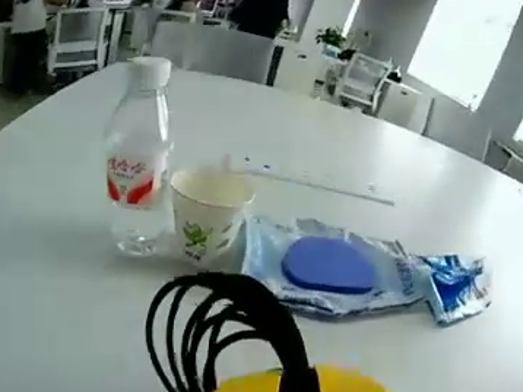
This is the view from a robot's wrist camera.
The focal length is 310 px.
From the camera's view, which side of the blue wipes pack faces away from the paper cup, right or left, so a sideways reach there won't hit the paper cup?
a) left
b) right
b) right
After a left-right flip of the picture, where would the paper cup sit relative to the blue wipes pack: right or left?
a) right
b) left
a) right
